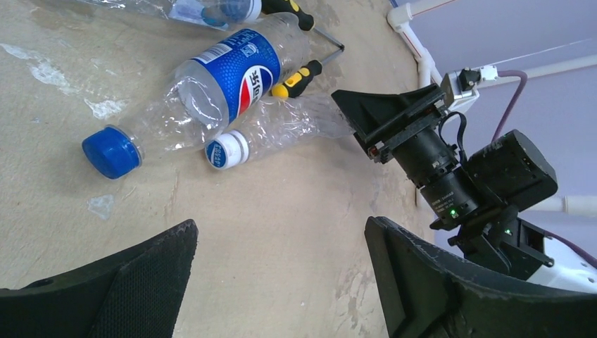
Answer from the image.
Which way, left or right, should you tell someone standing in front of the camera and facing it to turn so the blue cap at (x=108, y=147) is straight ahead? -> Right.
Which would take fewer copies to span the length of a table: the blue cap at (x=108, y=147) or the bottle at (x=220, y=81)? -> The bottle.
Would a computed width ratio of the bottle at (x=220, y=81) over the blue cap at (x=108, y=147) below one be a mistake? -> Yes.
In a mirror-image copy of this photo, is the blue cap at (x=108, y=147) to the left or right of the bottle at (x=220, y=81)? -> Right.
